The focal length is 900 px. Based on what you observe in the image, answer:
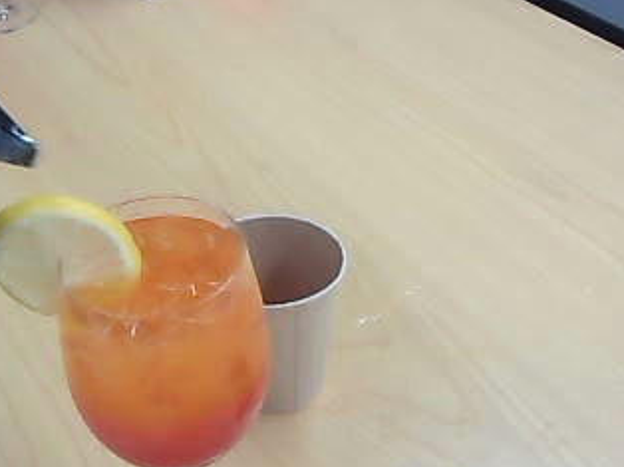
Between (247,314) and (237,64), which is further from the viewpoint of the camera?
(237,64)

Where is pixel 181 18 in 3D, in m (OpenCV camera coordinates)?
(-0.128, -0.210, 0.885)

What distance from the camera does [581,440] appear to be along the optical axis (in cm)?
49.1

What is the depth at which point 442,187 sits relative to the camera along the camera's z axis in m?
0.664

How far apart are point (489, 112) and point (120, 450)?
1.643 feet

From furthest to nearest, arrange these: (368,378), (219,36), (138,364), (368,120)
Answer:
1. (219,36)
2. (368,120)
3. (368,378)
4. (138,364)

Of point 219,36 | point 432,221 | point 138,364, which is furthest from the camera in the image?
point 219,36

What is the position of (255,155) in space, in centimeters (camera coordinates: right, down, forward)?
(-4.4, -6.0, 70.0)

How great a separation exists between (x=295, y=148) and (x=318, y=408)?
26.1cm

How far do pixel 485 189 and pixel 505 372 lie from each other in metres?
0.174

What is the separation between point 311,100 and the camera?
2.495ft

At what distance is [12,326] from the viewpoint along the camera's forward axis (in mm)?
558

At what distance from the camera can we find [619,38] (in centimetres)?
220.5

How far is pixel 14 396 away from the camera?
515mm

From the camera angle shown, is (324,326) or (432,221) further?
(432,221)

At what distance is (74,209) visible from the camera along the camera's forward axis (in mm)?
296

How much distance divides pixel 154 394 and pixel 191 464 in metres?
0.042

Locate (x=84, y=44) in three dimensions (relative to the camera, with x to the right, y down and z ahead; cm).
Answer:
(-21.5, -17.8, 84.6)

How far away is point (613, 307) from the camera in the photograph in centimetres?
56.9

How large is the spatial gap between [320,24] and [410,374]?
44.2 centimetres

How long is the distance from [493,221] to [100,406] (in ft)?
1.273

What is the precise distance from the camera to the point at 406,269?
59.7 centimetres

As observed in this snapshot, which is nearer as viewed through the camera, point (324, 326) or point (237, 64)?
point (324, 326)
